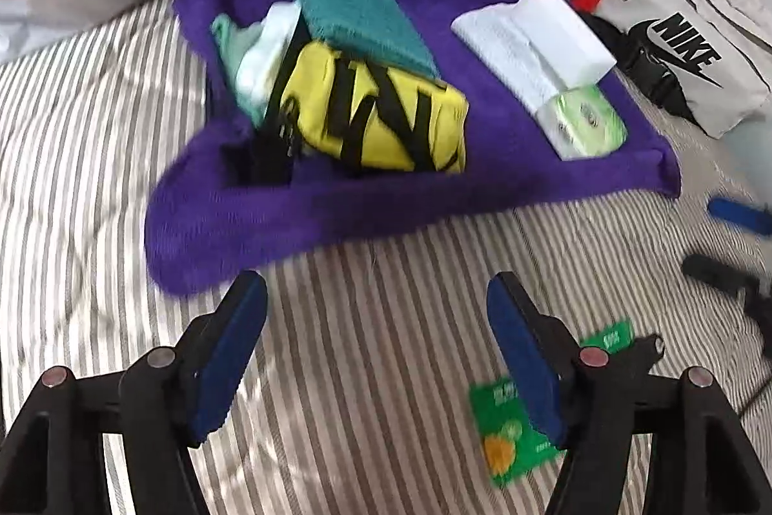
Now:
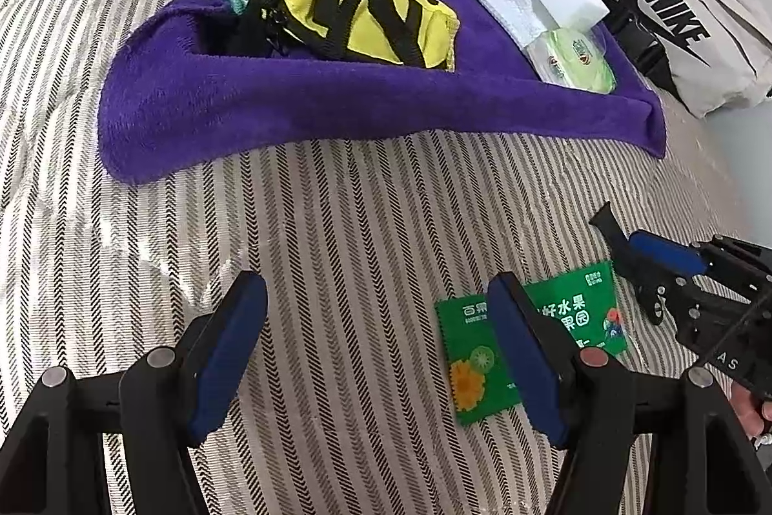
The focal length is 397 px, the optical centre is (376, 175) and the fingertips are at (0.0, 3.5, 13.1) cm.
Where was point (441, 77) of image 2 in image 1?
[451, 179]
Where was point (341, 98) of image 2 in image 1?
[361, 212]
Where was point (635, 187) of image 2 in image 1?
[649, 235]
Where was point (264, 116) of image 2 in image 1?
[294, 234]
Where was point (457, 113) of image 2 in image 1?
[470, 202]
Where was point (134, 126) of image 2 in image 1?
[179, 254]
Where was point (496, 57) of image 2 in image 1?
[506, 133]
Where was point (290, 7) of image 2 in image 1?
[305, 129]
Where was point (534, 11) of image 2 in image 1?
[542, 72]
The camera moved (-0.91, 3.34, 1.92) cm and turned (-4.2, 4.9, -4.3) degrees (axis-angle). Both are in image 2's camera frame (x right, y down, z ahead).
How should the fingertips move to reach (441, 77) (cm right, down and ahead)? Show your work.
Match in image 1: (451, 179)
Lens distortion: small
Without the rotation = (451, 179) rotated by (4.2, -4.9, 4.3) degrees = (417, 154)
Parallax in y = 154 - 77 = 77 px
Pixels from centre = 154 - 175 = -21 px
Depth = (focal length * move down - pixels from centre * move ahead) / parallax = (397 * 3.34 - (-21) * 1.92) / 77 = (1325.98 - (-40.32)) / 77 = 1366.3 / 77 = 17.7 cm
Right of the camera = (x - centre x) * depth / focal length = (441 - 376) * 17.7 / 397 = 2.9 cm
Down from the camera = (y - centre y) * depth / focal length = (77 - 175) * 17.7 / 397 = -4.4 cm
Offset = (right, down, depth) - fingertips = (2.9, -4.4, 17.7) - (0.0, 3.5, 13.1) = (2.9, -7.9, 4.6) cm
Between the fingers? no
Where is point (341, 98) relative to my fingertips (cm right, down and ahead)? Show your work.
Match in image 1: (361, 212)
Lens distortion: small
Without the rotation = (361, 212) rotated by (4.2, -4.9, 4.3) degrees = (325, 180)
Parallax in y = 180 - 98 = 82 px
Pixels from centre = 180 - 175 = 5 px
Depth = (focal length * move down - pixels from centre * move ahead) / parallax = (397 * 3.34 - 5 * 1.92) / 82 = (1325.98 - 9.6) / 82 = 1316.38 / 82 = 16.1 cm
Right of the camera = (x - centre x) * depth / focal length = (341 - 376) * 16.1 / 397 = -1.4 cm
Down from the camera = (y - centre y) * depth / focal length = (98 - 175) * 16.1 / 397 = -3.1 cm
Offset = (right, down, depth) - fingertips = (-1.4, -3.1, 16.1) - (0.0, 3.5, 13.1) = (-1.4, -6.6, 3.0) cm
Between the fingers? no
